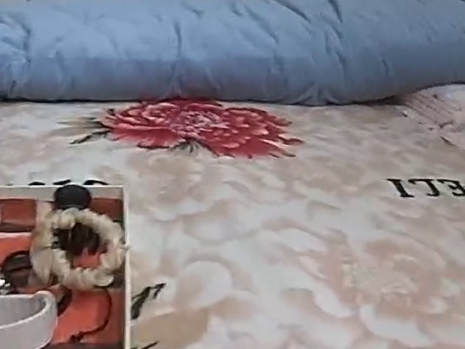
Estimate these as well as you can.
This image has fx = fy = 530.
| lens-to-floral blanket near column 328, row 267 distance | 398 millimeters |
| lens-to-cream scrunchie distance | 358 millimeters |
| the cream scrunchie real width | 65 millimeters |
